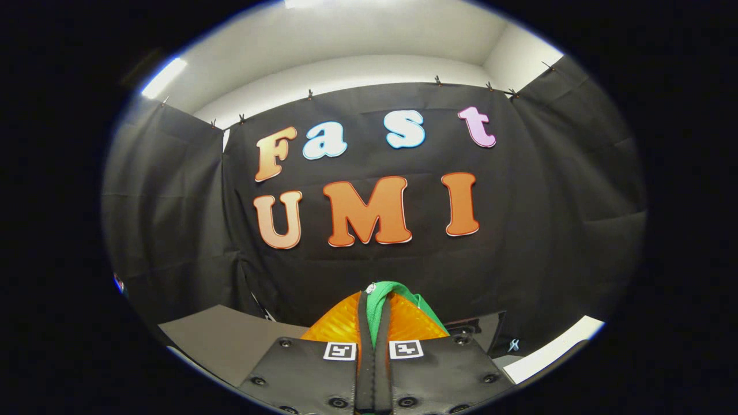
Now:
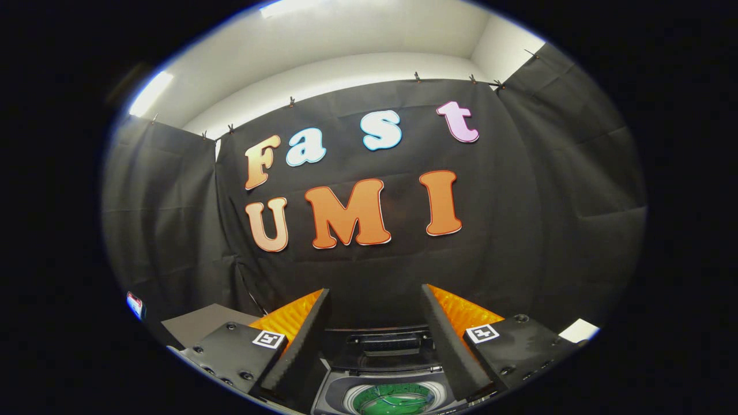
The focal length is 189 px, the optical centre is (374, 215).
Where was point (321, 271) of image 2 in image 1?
[334, 271]
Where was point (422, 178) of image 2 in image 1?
[444, 179]
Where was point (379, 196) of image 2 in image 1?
[402, 194]
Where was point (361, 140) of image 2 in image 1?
[385, 138]
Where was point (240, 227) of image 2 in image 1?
[245, 222]
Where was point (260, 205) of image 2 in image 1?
[271, 198]
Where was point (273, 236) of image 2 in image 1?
[284, 232]
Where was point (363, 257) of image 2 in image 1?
[381, 257]
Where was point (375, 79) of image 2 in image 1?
[397, 80]
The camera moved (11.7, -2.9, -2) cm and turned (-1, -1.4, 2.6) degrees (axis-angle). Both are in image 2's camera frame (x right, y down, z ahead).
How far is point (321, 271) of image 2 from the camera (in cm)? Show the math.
In image 1: (334, 271)
Lens distortion: too large to triangulate
Depth ≈ 92.7 cm
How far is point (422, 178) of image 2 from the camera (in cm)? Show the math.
In image 1: (444, 179)
Lens distortion: too large to triangulate
Depth ≈ 84.5 cm
